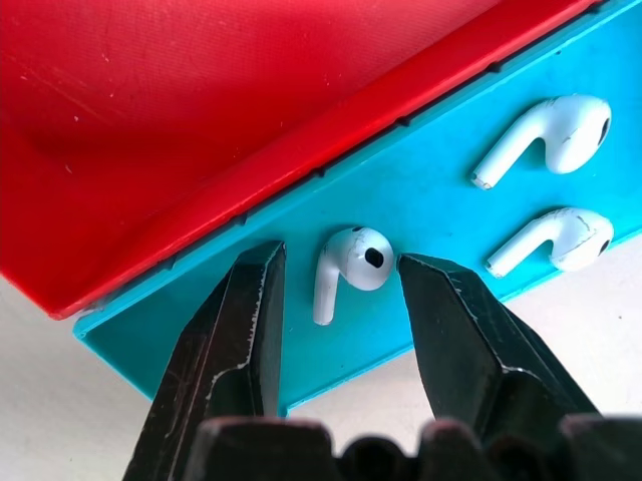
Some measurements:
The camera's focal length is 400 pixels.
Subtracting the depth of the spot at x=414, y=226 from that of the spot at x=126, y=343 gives -2 centimeters.
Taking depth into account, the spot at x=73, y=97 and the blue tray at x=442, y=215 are 9 centimeters apart.
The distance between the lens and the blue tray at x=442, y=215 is 10 centimeters.
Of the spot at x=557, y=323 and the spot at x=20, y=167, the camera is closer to the spot at x=20, y=167.
